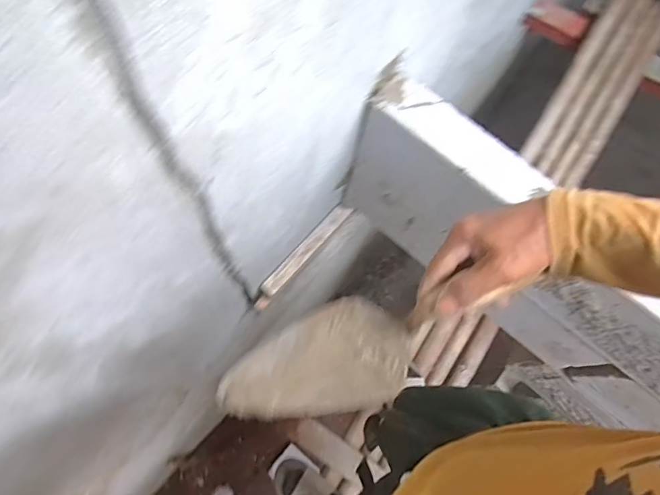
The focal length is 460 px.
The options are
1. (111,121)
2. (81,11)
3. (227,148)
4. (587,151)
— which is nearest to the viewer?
(81,11)

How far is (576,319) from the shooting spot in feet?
2.636

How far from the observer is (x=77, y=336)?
489mm

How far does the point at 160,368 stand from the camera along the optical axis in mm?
850

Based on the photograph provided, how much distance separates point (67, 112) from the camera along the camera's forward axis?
280 millimetres

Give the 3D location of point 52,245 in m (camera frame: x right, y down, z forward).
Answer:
(-0.216, -0.002, 0.351)

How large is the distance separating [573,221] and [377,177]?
1.961 ft

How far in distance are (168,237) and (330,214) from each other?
1.995 feet

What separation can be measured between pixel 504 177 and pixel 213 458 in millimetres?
2221

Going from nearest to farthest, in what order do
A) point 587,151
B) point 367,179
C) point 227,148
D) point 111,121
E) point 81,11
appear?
point 81,11, point 111,121, point 227,148, point 367,179, point 587,151

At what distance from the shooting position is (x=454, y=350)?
1.283 m

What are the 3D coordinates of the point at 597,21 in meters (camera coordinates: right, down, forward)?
(0.855, -0.725, 1.531)

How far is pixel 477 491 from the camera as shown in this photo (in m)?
0.322

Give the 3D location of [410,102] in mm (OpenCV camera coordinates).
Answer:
(125, -228, 736)

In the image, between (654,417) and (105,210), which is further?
(654,417)

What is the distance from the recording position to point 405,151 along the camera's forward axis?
77.7 centimetres

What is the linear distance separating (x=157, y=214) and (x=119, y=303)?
13.0 centimetres

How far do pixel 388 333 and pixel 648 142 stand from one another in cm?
208.1

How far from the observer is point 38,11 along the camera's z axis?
8.89 inches

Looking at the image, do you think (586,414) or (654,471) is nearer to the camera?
(654,471)

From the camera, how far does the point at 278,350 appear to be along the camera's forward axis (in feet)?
1.288

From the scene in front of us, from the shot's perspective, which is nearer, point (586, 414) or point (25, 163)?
point (25, 163)

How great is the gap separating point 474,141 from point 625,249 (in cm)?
41.4
